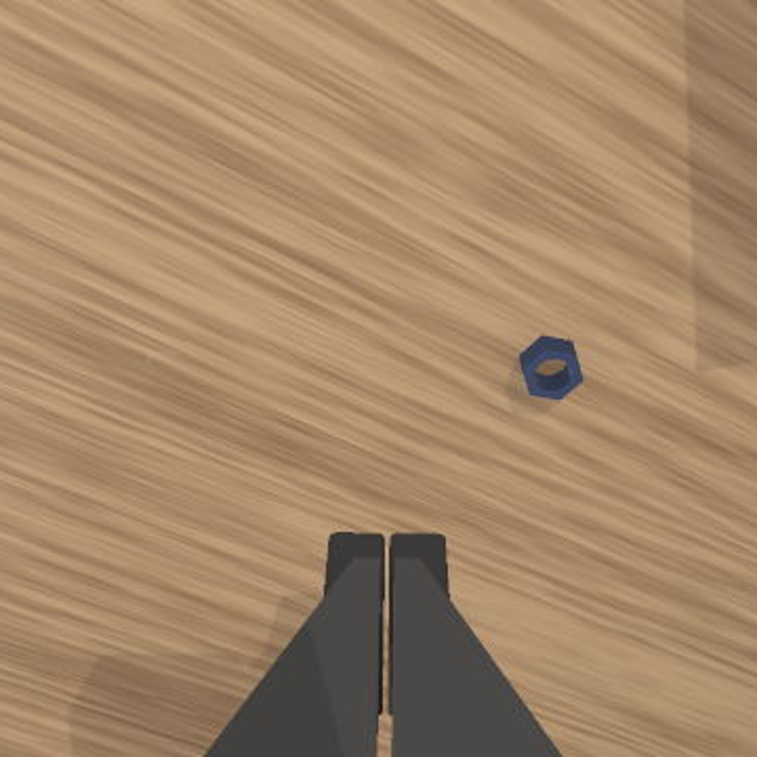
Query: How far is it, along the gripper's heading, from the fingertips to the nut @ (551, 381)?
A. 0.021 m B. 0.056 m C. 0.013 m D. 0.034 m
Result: D
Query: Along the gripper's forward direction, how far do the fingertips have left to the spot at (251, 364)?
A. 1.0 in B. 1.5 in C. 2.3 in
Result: B
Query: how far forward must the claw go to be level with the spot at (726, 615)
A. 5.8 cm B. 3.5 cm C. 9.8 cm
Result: B
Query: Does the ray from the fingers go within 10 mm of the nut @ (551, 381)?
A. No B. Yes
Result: A
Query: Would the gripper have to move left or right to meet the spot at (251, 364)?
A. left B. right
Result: A
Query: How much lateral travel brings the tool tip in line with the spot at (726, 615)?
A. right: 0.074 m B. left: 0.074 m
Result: A
